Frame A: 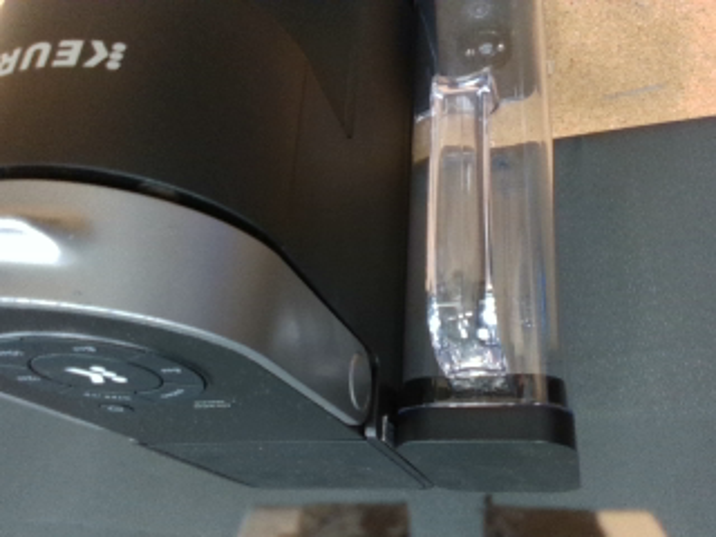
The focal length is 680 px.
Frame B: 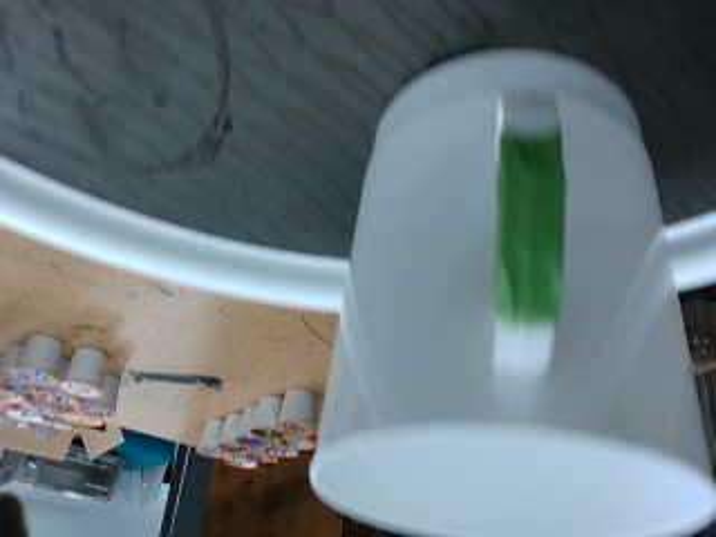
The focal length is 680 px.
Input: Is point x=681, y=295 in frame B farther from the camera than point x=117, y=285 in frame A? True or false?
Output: true
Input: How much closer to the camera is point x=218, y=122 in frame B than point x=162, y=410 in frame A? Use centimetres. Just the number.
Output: 8.4
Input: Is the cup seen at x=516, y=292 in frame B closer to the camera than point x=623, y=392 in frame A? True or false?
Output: true
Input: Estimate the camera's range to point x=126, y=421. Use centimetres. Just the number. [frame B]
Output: 102.6
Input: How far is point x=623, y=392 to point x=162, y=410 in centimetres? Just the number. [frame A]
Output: 34.1
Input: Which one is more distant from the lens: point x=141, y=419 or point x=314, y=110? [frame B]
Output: point x=141, y=419
